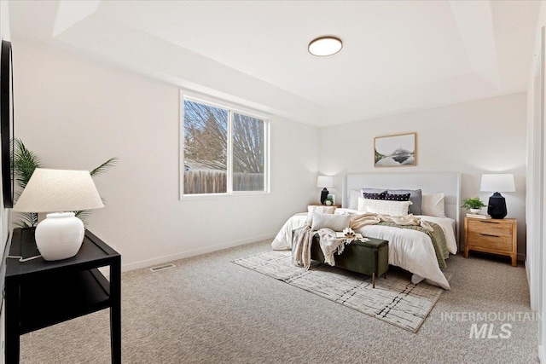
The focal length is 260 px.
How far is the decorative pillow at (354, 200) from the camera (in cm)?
509.0
